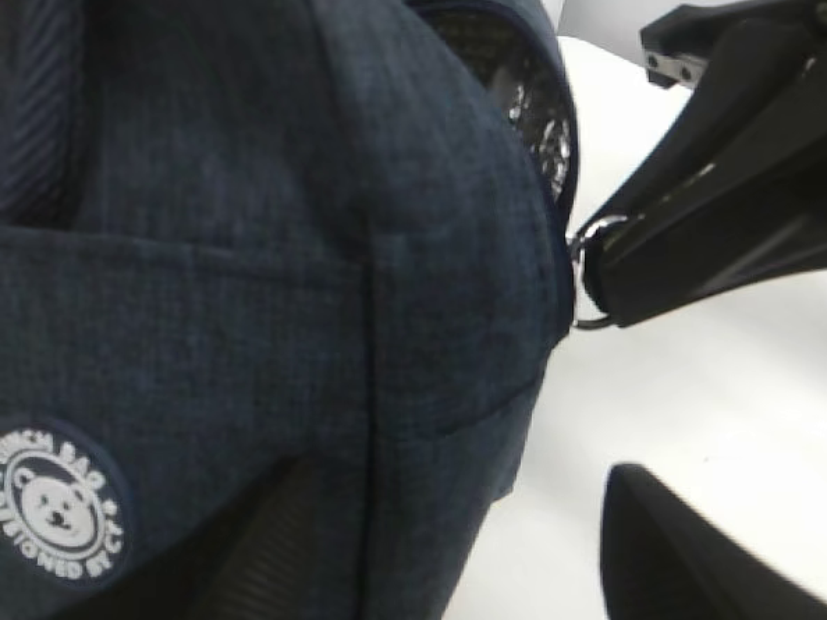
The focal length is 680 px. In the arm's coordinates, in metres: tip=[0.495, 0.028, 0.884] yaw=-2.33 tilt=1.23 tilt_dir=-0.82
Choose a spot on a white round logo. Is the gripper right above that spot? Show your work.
White round logo: pixel (60, 500)
Spot straight below the gripper: (458, 516)
Error right in the image: about -0.072 m
Error up in the image: about 0.005 m
Image right, in the arm's axes = (cos(yaw), sin(yaw)) = (cos(-2.33), sin(-2.33)) = (-0.688, -0.725)
Image up, in the arm's axes = (-sin(yaw), cos(yaw)) = (0.725, -0.688)
Move = error right * image right + error up * image up = -0.072 * (-0.688, -0.725) + 0.005 * (0.725, -0.688) = (0.053, 0.049) m
New position = tip + move = (0.495, 0.028) + (0.053, 0.049) = (0.548, 0.077) m
Distance to move = sqrt(0.053^2 + 0.049^2) = 0.072 m
Lined up (within 0.02 m)? 0.072 >= 0.02, so no
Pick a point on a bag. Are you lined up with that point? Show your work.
Bag: pixel (286, 273)
Spot straight below the gripper: (458, 516)
Error right in the image: about -0.035 m
Error up in the image: about 0.018 m
Image right, in the arm's axes = (cos(yaw), sin(yaw)) = (cos(-2.33), sin(-2.33)) = (-0.688, -0.725)
Image up, in the arm's axes = (-sin(yaw), cos(yaw)) = (0.725, -0.688)
Move = error right * image right + error up * image up = -0.035 * (-0.688, -0.725) + 0.018 * (0.725, -0.688) = (0.037, 0.013) m
New position = tip + move = (0.495, 0.028) + (0.037, 0.013) = (0.532, 0.041) m
Distance to move = sqrt(0.037^2 + 0.013^2) = 0.039 m
Lined up (within 0.02 m)? 0.039 >= 0.02, so no
